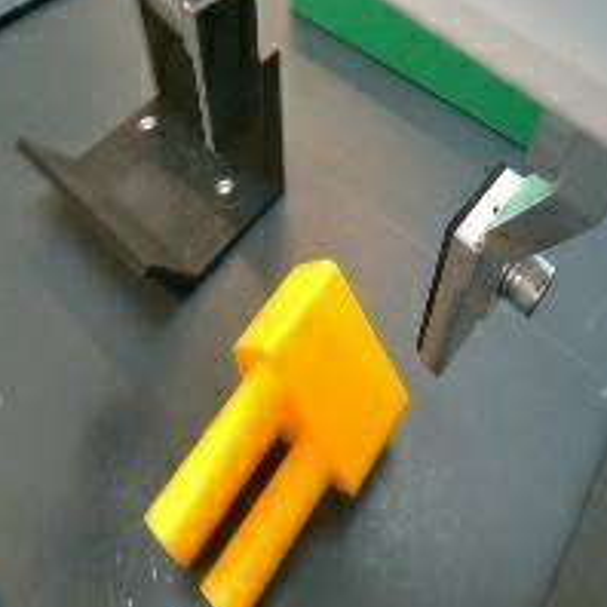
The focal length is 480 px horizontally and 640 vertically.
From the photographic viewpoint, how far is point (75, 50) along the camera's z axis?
0.391m

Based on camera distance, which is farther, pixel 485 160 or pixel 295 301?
pixel 485 160

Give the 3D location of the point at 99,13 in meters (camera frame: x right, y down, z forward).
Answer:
(-0.178, -0.190, 0.418)

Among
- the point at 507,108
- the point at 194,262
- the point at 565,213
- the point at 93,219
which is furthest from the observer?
the point at 507,108

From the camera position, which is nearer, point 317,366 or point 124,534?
point 317,366

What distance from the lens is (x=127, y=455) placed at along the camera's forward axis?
0.229 m

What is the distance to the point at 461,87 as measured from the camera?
33.7 cm

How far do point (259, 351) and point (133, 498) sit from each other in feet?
0.297

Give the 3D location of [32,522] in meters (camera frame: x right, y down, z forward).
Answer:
(-0.123, 0.075, 0.214)

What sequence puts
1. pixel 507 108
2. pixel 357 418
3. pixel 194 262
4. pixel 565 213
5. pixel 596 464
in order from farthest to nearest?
1. pixel 507 108
2. pixel 194 262
3. pixel 596 464
4. pixel 357 418
5. pixel 565 213

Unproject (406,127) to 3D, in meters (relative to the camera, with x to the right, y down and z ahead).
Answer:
(0.073, -0.093, 0.339)

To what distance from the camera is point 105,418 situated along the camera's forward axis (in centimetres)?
23.8

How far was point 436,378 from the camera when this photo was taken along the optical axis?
24.5 centimetres

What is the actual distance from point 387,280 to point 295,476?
0.384 ft

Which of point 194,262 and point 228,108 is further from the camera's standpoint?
point 194,262

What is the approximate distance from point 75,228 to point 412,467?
22.8 centimetres

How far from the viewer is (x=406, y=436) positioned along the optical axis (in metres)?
0.231

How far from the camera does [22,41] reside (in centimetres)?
39.8

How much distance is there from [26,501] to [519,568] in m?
0.222

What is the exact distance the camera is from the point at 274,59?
253 mm

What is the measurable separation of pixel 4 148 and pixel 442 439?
32.5 centimetres

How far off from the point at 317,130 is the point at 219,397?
0.552 ft

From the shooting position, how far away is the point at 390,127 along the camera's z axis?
33.9 cm
